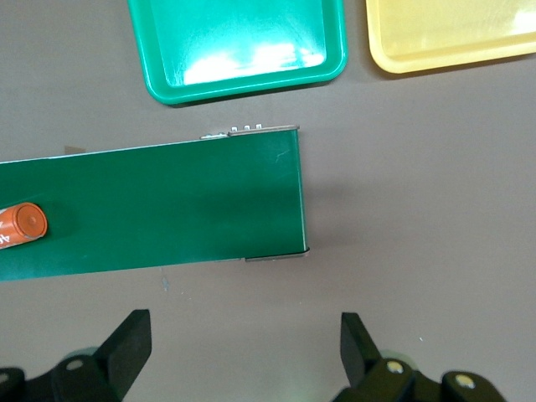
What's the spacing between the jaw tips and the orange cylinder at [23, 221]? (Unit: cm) 34.3cm
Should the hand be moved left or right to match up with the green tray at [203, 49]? left
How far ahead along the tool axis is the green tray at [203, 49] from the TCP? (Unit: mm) 279mm
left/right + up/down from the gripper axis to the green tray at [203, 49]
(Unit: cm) left: 7.2cm, then up: 22.5cm
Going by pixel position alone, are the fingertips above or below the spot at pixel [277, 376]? above
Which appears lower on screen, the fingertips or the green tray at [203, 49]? the fingertips
